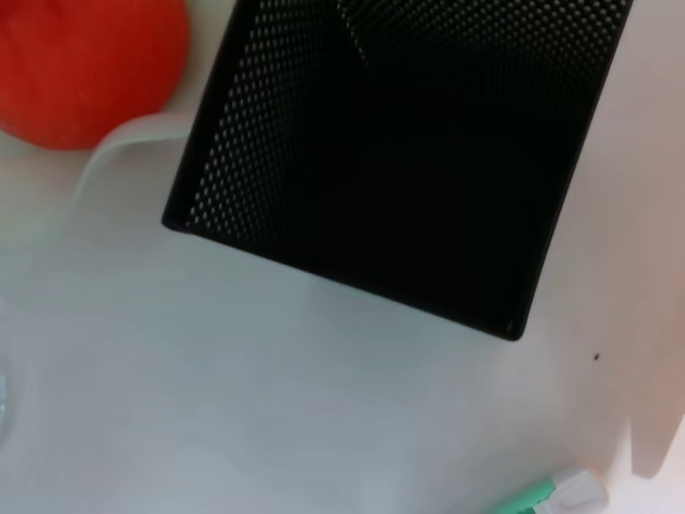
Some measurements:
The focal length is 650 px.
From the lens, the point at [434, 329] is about 221 mm away.
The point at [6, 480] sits 250 mm from the camera.
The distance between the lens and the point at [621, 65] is 217 mm.
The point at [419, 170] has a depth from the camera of 227 mm.
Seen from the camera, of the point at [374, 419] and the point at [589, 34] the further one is the point at [374, 419].
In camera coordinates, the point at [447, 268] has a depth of 221 mm.
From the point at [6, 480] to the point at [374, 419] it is 146 mm.
